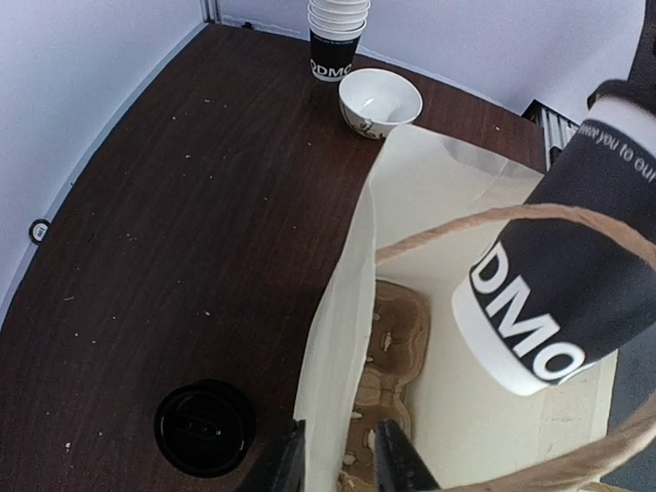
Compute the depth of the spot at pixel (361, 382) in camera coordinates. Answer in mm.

about 316 millimeters

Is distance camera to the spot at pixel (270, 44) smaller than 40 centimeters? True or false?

false

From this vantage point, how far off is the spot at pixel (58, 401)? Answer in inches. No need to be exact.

about 12 inches

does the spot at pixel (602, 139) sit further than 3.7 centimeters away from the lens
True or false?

true

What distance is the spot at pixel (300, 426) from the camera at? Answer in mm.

about 85 millimeters

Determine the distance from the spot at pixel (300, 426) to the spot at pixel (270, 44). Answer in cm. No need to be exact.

about 65 centimeters

